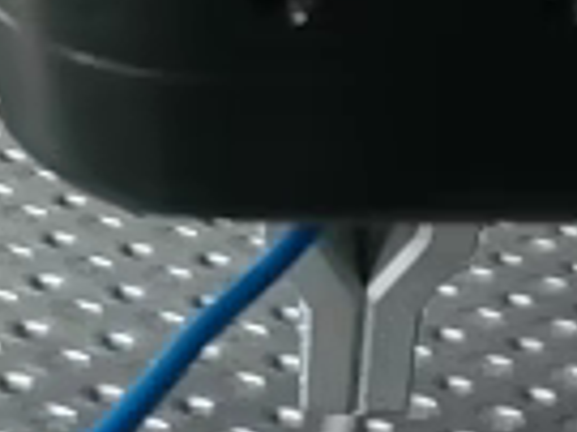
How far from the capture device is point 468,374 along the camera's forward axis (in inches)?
12.05

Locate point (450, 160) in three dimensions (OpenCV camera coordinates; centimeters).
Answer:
(1.1, -0.4, 8.6)

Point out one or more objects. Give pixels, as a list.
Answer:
- blue cable (185, 340)

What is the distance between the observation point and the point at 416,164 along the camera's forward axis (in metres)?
0.086

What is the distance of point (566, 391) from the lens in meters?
0.306

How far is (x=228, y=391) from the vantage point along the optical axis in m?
0.290

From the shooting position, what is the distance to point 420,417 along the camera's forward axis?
0.958ft

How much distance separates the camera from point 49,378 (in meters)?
0.281

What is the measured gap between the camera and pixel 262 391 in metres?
0.289

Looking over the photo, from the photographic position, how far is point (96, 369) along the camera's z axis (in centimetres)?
28.5

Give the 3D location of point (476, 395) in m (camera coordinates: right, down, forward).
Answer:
(0.044, 0.042, 0.300)
